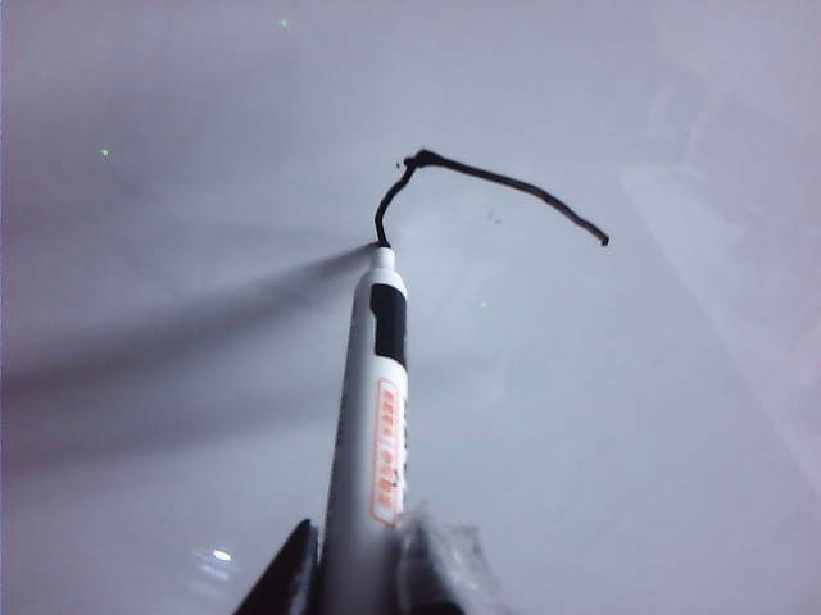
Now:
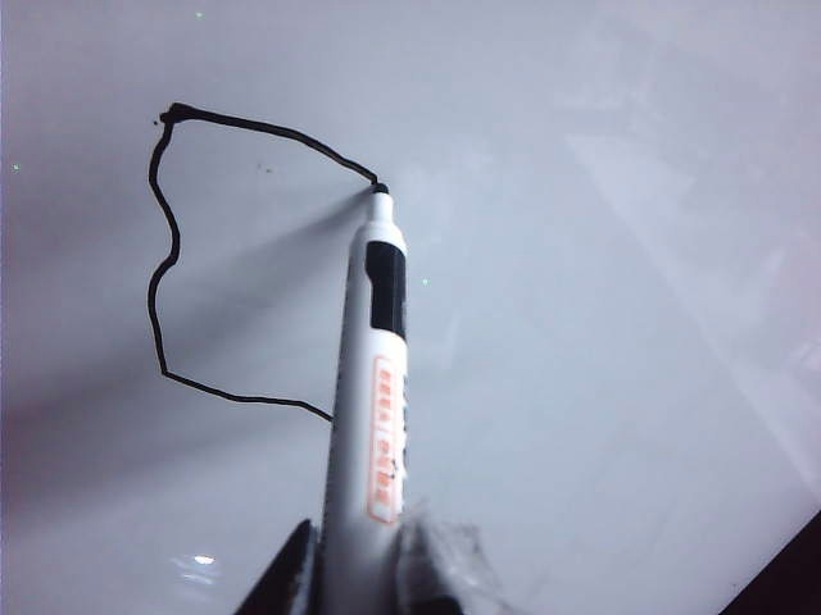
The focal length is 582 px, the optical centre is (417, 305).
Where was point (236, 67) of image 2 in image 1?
[493, 119]
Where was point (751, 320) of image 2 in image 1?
out of view
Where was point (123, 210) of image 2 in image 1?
[338, 242]
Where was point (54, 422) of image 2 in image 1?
[205, 433]
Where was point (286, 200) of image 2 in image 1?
[507, 250]
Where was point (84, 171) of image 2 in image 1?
[309, 201]
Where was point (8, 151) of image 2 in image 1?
[236, 174]
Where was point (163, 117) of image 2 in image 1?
[405, 159]
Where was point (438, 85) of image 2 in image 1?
[698, 156]
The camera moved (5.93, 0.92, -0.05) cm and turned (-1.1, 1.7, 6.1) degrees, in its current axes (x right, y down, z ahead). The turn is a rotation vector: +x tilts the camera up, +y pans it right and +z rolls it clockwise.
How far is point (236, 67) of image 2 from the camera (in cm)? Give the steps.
In image 1: (493, 119)
Lens distortion: small
With the camera's turn undone = (493, 119) rotated by (1.1, -1.7, -6.1) degrees = (455, 101)
Disparity in x = 455 - 236 = 219 px
Pixels from centre = 455 - 417 = 38 px
Depth = (focal length * move right - pixels from centre * move ahead) / disparity = (582 * 5.93 - 38 * (-0.05)) / 219 = (3451.26 - (-1.9)) / 219 = 3453.16 / 219 = 15.8 cm
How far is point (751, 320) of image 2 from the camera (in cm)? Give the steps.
In image 1: out of view, so can't triangulate
Estimated depth ≈ 18.2 cm
